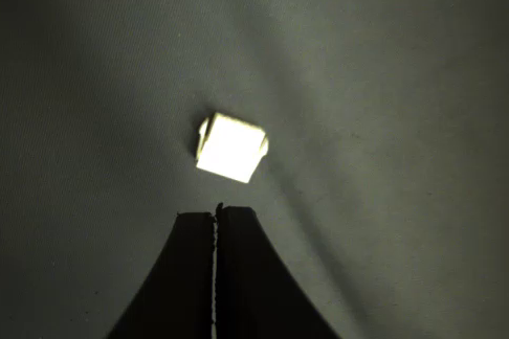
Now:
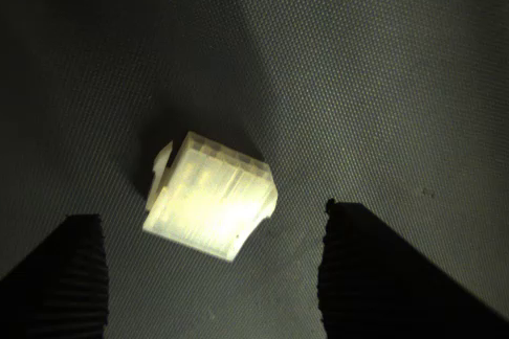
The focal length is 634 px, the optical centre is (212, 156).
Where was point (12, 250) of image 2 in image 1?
[85, 219]
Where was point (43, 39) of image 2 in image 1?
[96, 80]
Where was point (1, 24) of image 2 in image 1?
[72, 75]
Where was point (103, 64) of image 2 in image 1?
[131, 91]
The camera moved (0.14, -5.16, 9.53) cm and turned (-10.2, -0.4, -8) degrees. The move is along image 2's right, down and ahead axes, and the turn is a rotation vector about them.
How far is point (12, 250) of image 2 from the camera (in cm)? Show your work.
In image 1: (85, 219)
Lens distortion: small
Corrected for the turn = (85, 219) rotated by (10.2, 0.4, 8) degrees = (90, 88)
Disparity in y = 88 - 250 = -162 px
Pixels from centre = 88 - 156 = -68 px
Depth = (focal length · move down - pixels from centre · move ahead) / disparity = (634 · (-5.16) - (-68) · 9.53) / (-162) = (-3271.44 - (-648.04)) / (-162) = -2623.4 / (-162) = 16.2 cm
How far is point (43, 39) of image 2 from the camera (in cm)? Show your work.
In image 1: (96, 80)
Lens distortion: small
Corrected for the turn = (96, 80) rotated by (10.2, 0.4, 8) degrees = (116, -54)
Disparity in y = -54 - 39 = -93 px
Pixels from centre = -54 - 156 = -210 px
Depth = (focal length · move down - pixels from centre · move ahead) / disparity = (634 · (-5.16) - (-210) · 9.53) / (-93) = (-3271.44 - (-2001.3)) / (-93) = -1270.14 / (-93) = 13.7 cm
